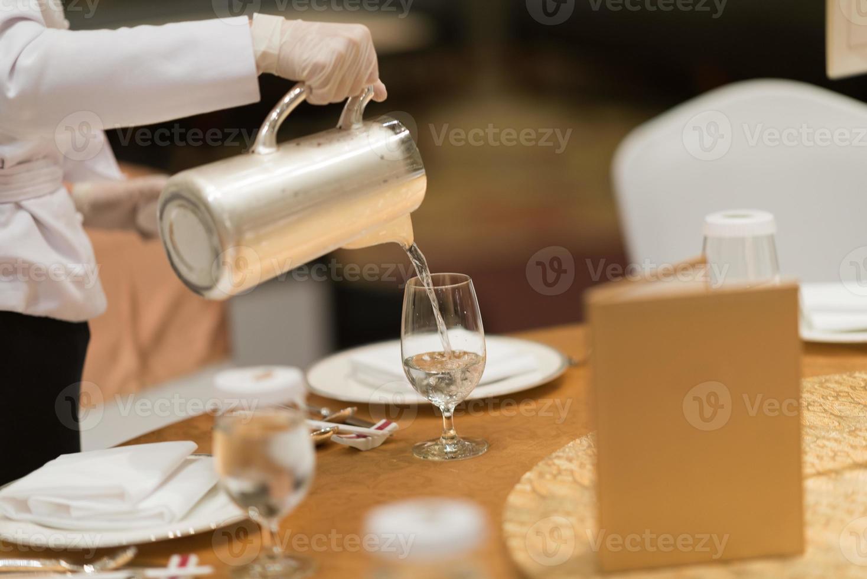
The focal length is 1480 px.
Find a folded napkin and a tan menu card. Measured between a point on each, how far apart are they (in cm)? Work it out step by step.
Folded napkin: at (393, 367), depth ≈ 162.1 cm
Tan menu card: at (696, 424), depth ≈ 111.9 cm
Gap in the image plane ≈ 24.4 cm
Depth gap = 162.1 − 111.9 = 50.2 cm
Straight-line distance = √(gap in the image plane² + depth gap²) = √(24.4² + 50.2²) = 55.8 cm
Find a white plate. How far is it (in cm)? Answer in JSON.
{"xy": [403, 393], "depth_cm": 157.4}
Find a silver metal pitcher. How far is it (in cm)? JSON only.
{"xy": [290, 200], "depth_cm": 127.6}
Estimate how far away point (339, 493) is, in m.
1.327
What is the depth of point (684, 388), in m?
1.118
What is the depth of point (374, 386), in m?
1.621
